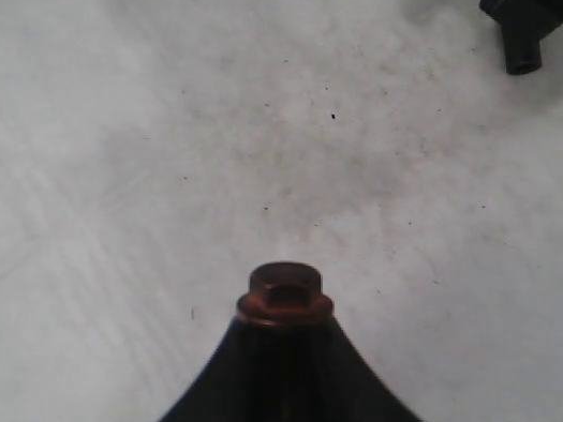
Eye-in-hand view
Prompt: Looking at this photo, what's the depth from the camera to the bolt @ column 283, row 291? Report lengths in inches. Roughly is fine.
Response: It's about 4 inches away.

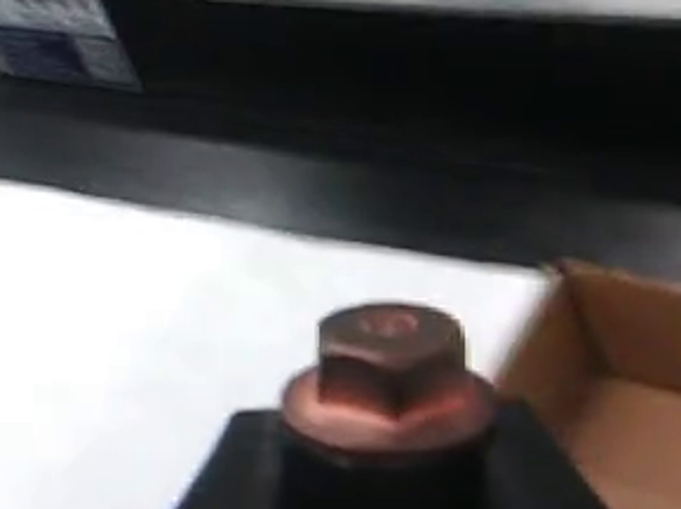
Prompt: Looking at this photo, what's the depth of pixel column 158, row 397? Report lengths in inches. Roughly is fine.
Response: It's about 17 inches away.

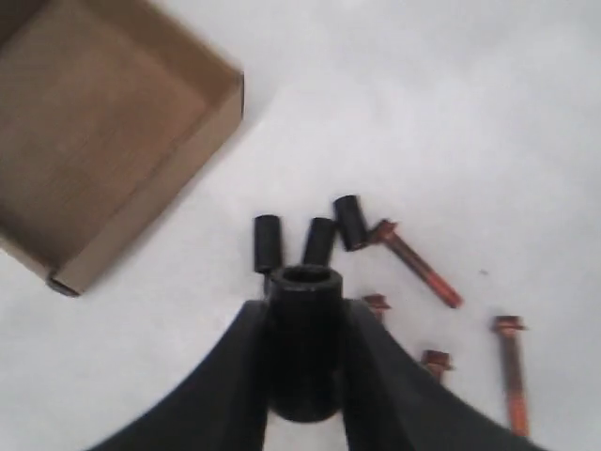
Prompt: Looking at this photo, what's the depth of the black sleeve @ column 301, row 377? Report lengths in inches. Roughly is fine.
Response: It's about 4 inches away.

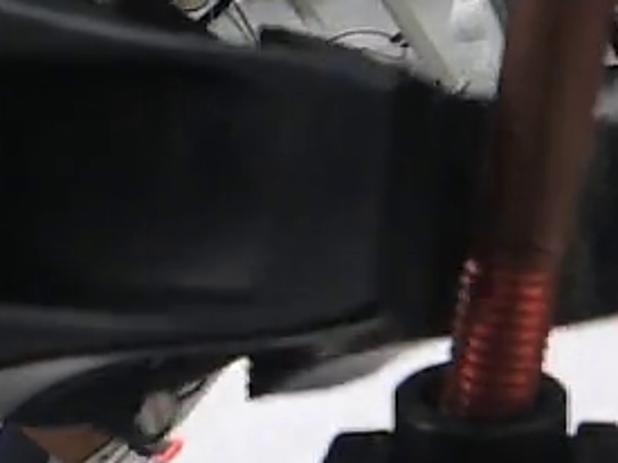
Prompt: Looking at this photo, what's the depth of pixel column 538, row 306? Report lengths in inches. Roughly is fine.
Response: It's about 4 inches away.

